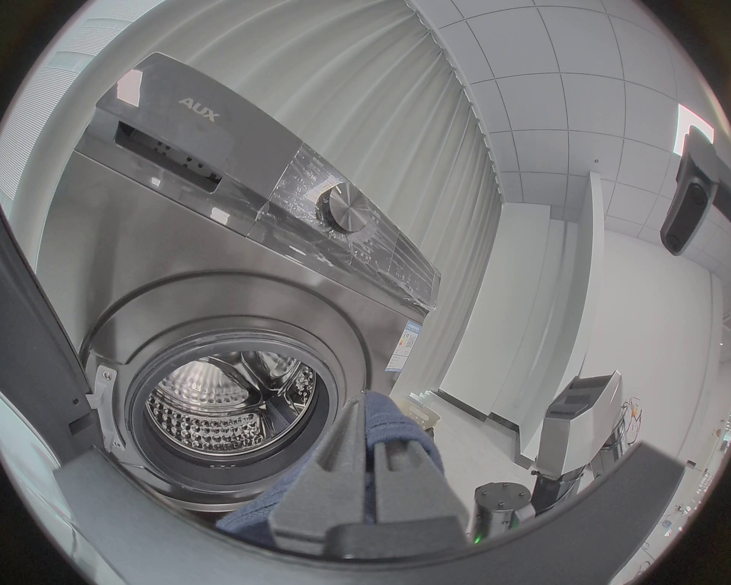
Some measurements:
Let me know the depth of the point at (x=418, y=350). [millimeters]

I'd say 1603 millimeters.

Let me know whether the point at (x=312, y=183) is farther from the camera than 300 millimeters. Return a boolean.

False

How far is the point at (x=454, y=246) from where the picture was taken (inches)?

62.0 inches from the camera.

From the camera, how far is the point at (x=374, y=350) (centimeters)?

Roughly 33.7 centimeters from the viewpoint.

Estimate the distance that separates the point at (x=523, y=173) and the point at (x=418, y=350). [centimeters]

They're about 254.9 centimeters apart.

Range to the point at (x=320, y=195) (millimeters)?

202 millimeters.

